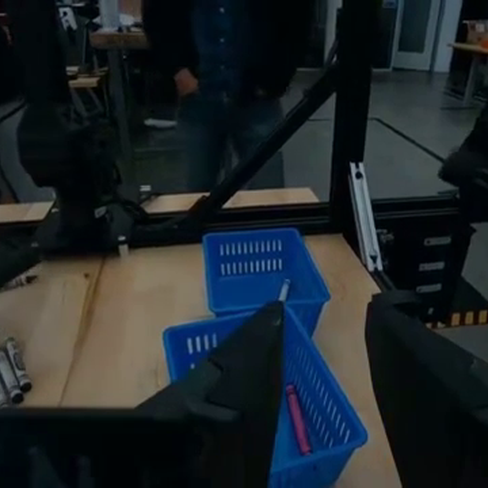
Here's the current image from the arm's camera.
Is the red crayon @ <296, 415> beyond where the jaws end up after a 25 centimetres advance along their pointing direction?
Nope.
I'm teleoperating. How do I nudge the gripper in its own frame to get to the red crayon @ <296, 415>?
0.5 centimetres left / 19.1 centimetres down / 18.7 centimetres forward.
